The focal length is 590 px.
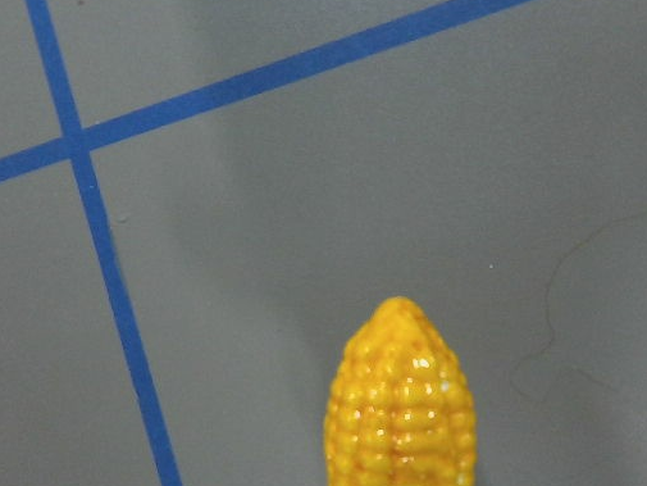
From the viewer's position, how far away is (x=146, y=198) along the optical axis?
25.9cm

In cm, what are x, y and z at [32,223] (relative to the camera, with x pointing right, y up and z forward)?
(-13.2, 0.9, 27.3)

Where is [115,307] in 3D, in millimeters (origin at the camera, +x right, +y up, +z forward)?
(-92, -28, 267)

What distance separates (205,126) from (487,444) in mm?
173

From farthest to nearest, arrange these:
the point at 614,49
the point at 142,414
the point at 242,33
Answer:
the point at 142,414 → the point at 242,33 → the point at 614,49

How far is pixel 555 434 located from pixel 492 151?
11.2 cm

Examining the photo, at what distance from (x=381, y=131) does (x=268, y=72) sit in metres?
0.053

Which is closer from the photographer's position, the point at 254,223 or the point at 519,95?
the point at 519,95

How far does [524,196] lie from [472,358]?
0.067 meters

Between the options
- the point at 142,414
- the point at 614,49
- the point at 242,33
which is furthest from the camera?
the point at 142,414

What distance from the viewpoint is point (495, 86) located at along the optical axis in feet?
0.729

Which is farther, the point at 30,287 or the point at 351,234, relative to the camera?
the point at 30,287

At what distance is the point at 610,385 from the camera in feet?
0.730

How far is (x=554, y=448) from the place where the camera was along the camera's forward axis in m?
0.229

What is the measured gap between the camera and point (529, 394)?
0.753 feet

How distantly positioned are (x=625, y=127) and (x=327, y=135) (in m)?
0.113

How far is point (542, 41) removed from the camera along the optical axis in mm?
217

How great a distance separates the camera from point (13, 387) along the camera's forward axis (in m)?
0.283

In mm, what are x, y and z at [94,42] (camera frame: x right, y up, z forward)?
(-99, 87, 258)

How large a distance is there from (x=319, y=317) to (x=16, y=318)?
0.144 metres

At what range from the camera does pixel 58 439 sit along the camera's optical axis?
0.280 m

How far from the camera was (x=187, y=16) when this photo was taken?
0.811 feet

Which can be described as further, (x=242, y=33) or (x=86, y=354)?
(x=86, y=354)
